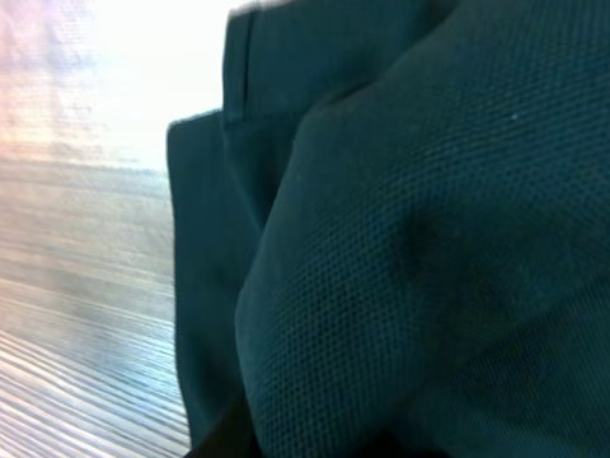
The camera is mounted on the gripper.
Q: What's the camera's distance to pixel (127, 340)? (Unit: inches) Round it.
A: 9 in
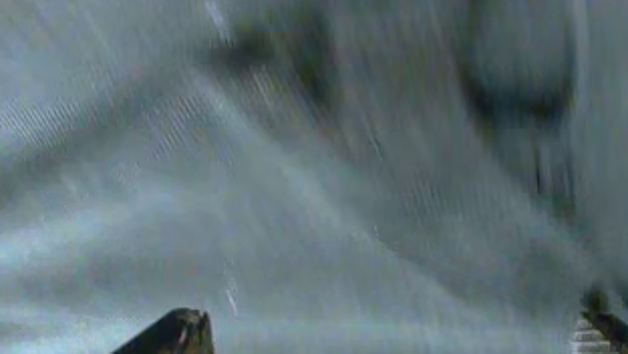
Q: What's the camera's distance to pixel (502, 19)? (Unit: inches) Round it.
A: 4 in
